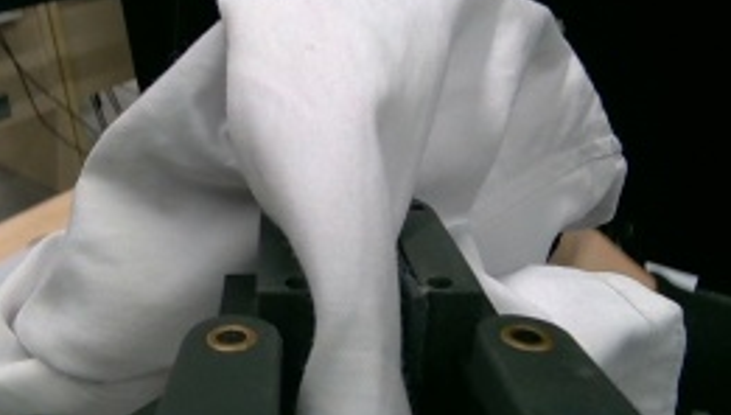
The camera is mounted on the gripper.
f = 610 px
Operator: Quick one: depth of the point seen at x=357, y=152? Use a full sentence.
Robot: Measured from the camera, the point seen at x=357, y=152 is 0.087 m away.
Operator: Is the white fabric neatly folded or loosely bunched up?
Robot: Loosely bunched up
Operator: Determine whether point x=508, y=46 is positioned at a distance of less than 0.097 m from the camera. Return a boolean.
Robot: false
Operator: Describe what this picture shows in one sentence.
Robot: A dark gripper with brass-coloured rings on its jaws is holding a piece of white fabric that drapes out on both sides, with a dark and cluttered background behind it.
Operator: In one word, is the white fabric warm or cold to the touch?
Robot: Unknown
